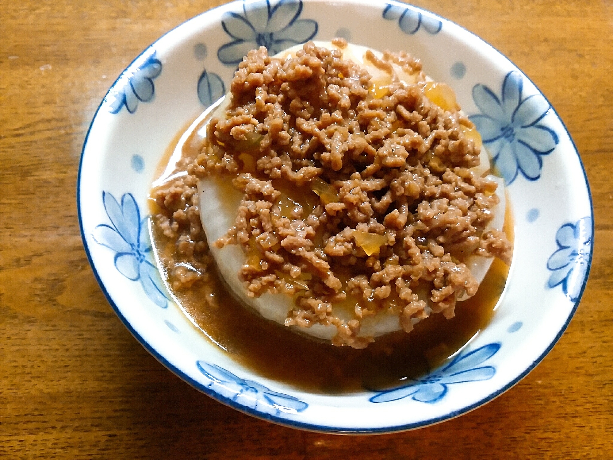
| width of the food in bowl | 11.0 centimeters |
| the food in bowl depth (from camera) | 18.9 centimeters |
